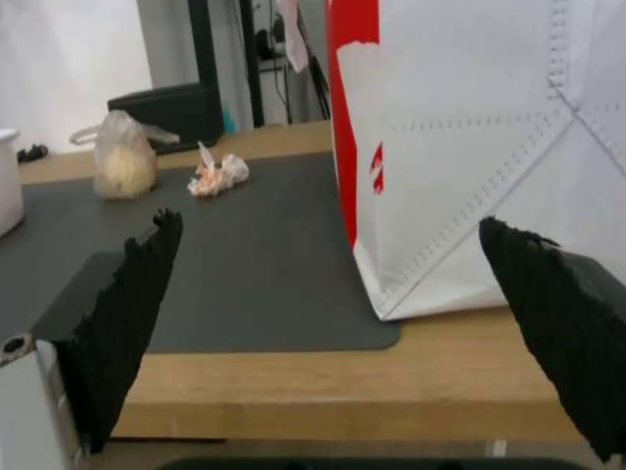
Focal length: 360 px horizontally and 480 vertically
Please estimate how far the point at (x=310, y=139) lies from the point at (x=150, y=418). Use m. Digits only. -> 0.514
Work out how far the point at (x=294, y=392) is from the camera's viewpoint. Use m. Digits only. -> 0.224
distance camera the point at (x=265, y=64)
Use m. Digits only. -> 1.934
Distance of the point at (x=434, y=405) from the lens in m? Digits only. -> 0.213
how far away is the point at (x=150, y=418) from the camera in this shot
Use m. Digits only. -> 0.229
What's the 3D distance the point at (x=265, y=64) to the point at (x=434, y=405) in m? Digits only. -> 1.918
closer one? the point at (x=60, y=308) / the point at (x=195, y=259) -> point at (x=60, y=308)
